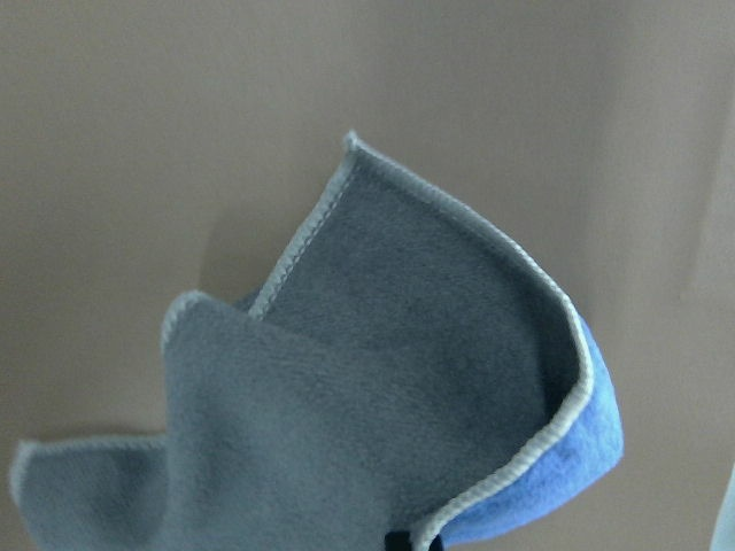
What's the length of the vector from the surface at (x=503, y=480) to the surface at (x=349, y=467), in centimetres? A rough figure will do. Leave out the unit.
5
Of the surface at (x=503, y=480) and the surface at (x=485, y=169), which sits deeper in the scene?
surface at (x=485, y=169)
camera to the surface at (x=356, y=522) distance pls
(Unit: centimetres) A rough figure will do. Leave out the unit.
17
